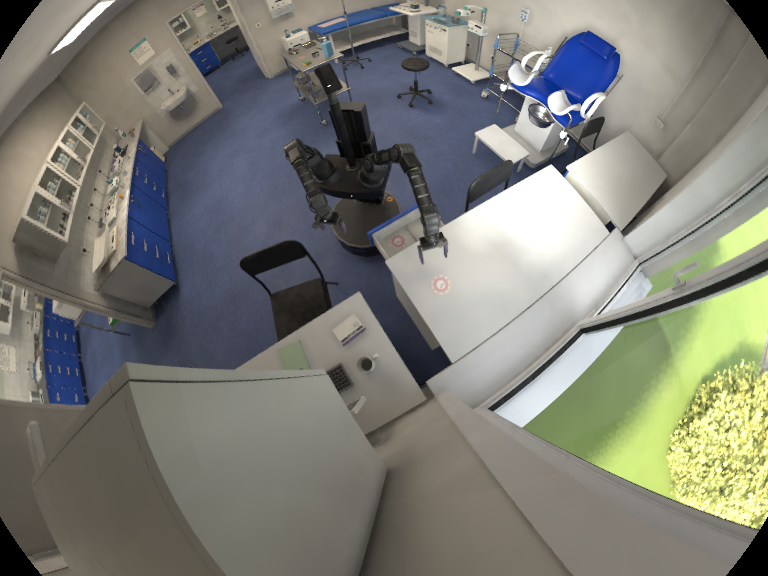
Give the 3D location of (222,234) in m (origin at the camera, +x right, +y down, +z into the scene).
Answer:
(-1.770, -0.586, 2.551)

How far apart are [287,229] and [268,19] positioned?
147.12 inches

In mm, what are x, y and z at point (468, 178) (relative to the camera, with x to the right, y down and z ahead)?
(836, -1083, 2428)

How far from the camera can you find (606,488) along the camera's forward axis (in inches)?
9.15

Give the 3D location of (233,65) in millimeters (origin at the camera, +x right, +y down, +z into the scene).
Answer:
(-3492, -5162, 4032)

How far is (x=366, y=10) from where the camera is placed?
2877 mm

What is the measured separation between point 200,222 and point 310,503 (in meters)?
3.368

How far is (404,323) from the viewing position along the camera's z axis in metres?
2.108

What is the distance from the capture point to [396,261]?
1455mm

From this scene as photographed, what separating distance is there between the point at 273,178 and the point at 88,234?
2.349 meters

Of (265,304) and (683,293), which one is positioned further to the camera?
(265,304)

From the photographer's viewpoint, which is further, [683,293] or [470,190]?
[470,190]

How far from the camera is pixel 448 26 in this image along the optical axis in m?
2.300

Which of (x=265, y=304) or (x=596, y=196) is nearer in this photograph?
(x=596, y=196)

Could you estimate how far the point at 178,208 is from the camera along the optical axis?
9.161 ft

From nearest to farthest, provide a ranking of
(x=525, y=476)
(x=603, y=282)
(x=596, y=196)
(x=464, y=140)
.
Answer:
(x=525, y=476) → (x=603, y=282) → (x=596, y=196) → (x=464, y=140)

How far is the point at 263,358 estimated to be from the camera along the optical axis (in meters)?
1.376

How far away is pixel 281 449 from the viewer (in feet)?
0.928

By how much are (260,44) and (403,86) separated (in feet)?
8.450

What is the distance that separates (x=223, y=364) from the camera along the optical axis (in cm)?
215.2

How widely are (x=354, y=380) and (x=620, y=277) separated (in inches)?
69.88

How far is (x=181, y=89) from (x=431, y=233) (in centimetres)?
466.4

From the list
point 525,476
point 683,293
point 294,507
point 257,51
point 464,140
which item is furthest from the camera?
point 257,51
